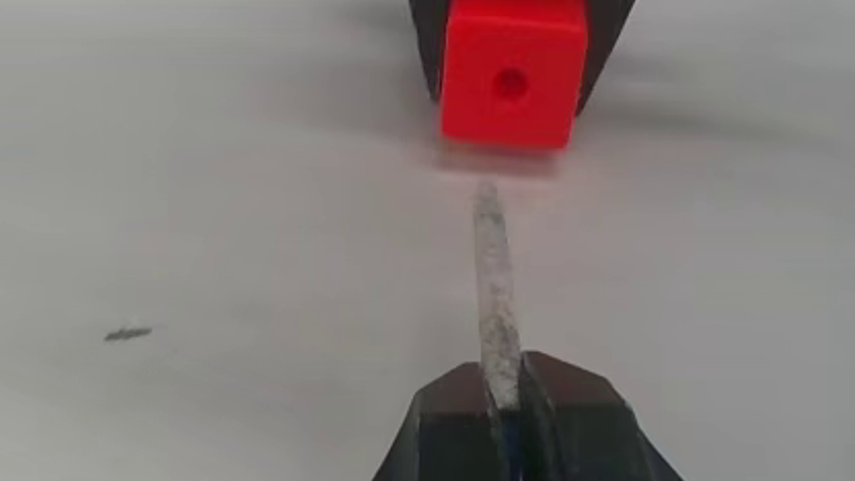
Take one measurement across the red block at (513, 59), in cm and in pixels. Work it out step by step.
Physical span ≈ 2.8 cm
Edges: (445, 52), (582, 68)
Span in pixels = sqrt((582 - 445)^2 + (68 - 52)^2) = 138 px
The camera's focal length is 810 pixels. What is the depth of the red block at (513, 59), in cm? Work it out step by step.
Depth = focal length * physical span / span in pixels = 810 * 2.8 / 138 = 16.4 cm
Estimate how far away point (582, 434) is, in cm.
7.4
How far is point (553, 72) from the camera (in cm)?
16.6
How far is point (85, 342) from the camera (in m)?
0.147
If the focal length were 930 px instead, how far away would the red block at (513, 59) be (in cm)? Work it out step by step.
Depth = focal length * physical span / span in pixels = 930 * 2.8 / 138 = 18.9 cm
